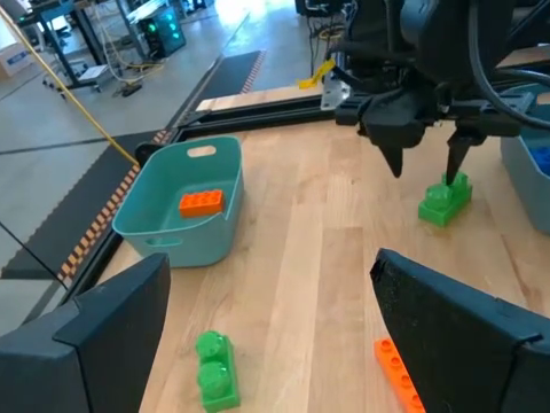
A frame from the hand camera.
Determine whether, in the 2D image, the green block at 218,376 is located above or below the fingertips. below
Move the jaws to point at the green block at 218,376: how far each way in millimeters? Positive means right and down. [-28, 189]
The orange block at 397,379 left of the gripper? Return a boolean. false
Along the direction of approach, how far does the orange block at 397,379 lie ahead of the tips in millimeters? 136
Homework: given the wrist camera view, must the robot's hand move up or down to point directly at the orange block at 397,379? down
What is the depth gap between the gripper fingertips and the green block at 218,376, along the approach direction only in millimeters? 155
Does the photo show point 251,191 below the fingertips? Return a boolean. false
